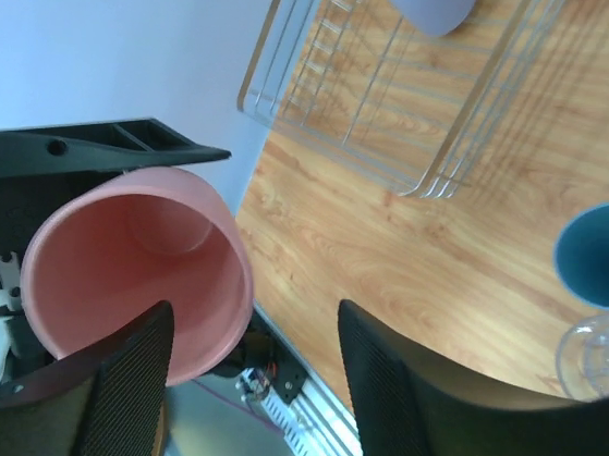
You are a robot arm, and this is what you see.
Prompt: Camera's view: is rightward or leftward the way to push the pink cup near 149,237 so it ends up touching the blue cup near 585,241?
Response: rightward

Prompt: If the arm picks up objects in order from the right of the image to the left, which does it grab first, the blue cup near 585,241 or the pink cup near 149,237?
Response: the blue cup

